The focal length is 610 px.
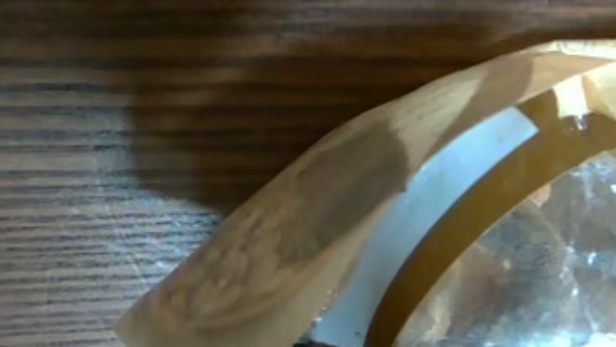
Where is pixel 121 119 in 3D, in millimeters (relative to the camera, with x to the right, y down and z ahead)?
(-26, -8, 88)

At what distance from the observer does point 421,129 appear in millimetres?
83

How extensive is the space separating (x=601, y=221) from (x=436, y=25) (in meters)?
0.042

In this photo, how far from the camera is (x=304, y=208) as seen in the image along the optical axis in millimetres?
88

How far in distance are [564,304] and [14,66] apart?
8.8 cm

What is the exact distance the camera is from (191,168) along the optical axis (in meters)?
0.095

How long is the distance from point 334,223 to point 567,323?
1.73 inches

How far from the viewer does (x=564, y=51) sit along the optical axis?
8.8 cm

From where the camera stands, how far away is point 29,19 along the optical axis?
0.257ft

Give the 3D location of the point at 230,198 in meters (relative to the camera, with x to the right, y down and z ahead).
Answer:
(-0.012, 0.004, 0.099)

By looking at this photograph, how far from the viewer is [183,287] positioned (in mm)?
99

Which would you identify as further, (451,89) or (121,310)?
(121,310)

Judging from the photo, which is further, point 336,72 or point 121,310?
point 121,310

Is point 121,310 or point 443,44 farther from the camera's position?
point 121,310

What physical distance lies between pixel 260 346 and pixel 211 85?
0.120 feet

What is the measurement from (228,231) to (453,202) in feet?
0.118

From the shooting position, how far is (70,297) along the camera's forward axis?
10.8cm

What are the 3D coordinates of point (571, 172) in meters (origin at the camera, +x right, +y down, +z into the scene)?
(0.041, 0.000, 0.092)

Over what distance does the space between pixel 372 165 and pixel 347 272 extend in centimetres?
1.5

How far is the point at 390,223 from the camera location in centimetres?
8.2

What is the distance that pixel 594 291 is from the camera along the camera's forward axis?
3.83 inches
